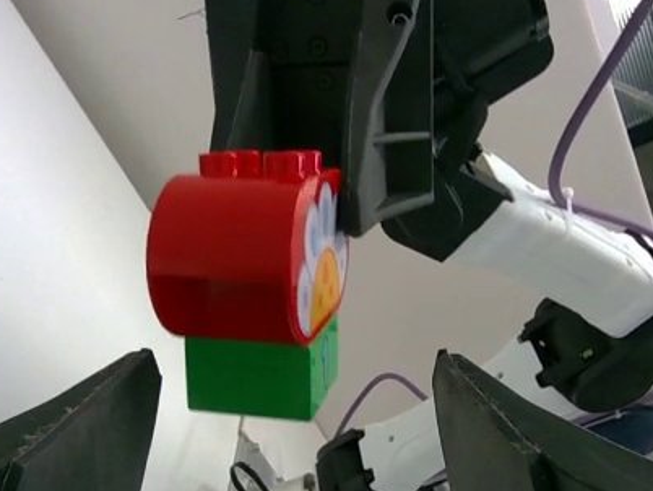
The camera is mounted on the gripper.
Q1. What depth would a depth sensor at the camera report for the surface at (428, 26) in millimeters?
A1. 228 mm.

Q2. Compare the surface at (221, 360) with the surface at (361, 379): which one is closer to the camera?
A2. The surface at (221, 360).

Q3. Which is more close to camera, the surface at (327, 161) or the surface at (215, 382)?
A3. The surface at (215, 382).

